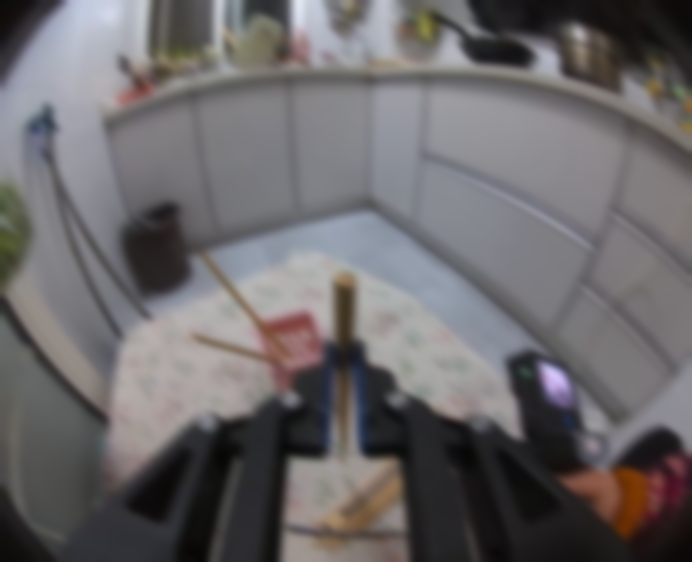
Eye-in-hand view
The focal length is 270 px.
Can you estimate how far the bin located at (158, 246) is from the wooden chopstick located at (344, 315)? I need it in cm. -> 98.2
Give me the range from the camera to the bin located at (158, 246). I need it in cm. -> 79.2
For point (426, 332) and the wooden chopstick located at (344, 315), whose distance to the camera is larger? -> point (426, 332)
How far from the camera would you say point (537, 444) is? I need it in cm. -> 12.3
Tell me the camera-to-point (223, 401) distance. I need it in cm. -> 32.7
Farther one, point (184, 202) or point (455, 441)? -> point (184, 202)
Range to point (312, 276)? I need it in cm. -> 53.5
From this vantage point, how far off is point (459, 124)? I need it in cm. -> 71.8
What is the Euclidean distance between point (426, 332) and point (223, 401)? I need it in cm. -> 34.3
